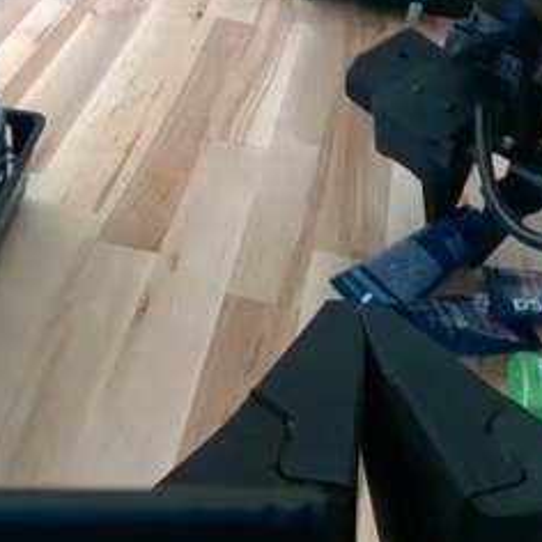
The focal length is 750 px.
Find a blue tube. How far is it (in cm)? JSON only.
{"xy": [455, 239], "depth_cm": 44.7}
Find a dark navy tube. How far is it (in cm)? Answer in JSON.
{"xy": [451, 318], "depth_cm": 41.7}
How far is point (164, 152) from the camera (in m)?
0.517
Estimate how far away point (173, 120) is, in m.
0.546
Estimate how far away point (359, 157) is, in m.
0.544
